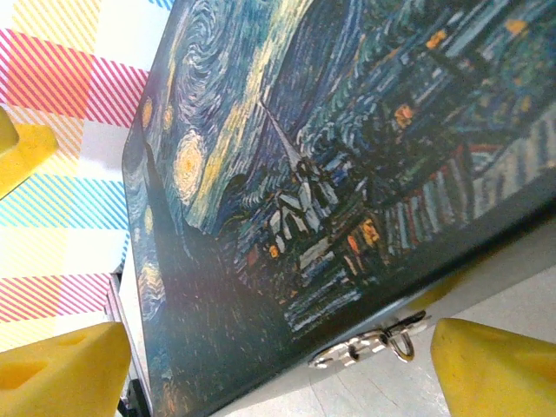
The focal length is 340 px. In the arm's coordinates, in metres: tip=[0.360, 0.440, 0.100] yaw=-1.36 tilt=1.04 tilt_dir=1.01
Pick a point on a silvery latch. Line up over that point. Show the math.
Silvery latch: at (369, 345)
Where the gripper would land: (279, 338)
Gap right in the picture ≈ 0.019 m
Gap up in the picture ≈ -0.001 m
Picture right, in the arm's axes = (cos(yaw), sin(yaw)) = (cos(-1.36), sin(-1.36)) = (0.209, -0.978)
Picture up, in the arm's axes = (-sin(yaw), cos(yaw)) = (0.978, 0.209)
Move = gap right × picture right + gap up × picture up = 0.019 × (0.209, -0.978) + (-0.001) × (0.978, 0.209) = (0.003, -0.019) m
Target = tip + move = (0.360, 0.440) + (0.003, -0.019) = (0.363, 0.421) m
Length of the move = √(0.003² + (-0.019)²) = 0.019 m
Already lined up (within 0.02 m)? 0.019 < 0.02, so yes
